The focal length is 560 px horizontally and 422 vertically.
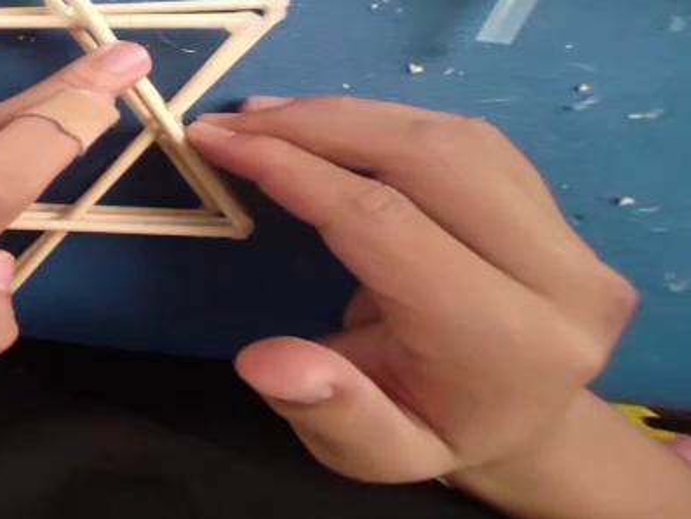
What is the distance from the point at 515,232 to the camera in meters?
0.182

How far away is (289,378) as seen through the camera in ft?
0.476

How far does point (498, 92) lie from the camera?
232 millimetres

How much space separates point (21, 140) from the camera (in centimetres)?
10.8

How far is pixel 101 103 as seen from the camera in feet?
0.415
